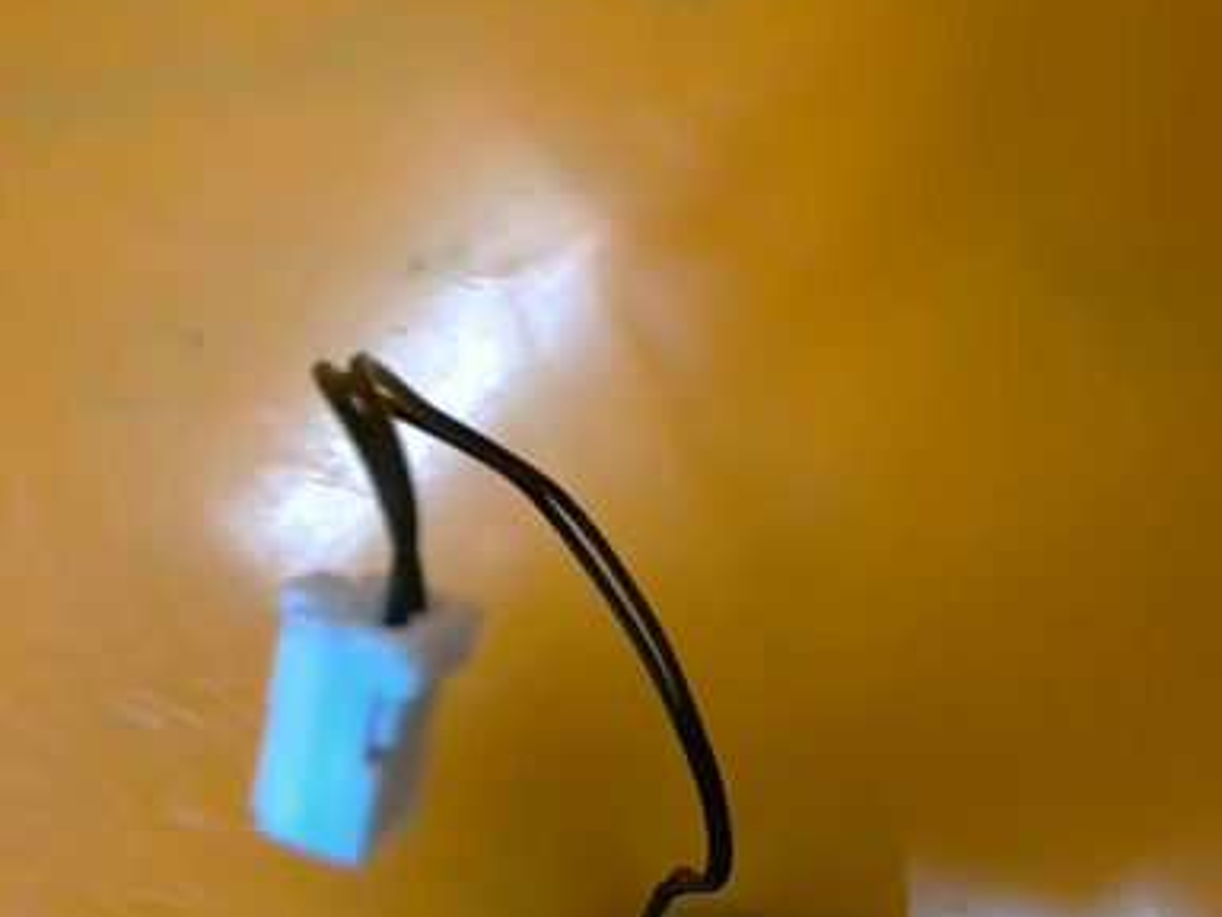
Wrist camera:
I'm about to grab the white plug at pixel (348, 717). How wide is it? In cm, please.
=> approx. 1.3 cm
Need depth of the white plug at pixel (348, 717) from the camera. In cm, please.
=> approx. 10.0 cm
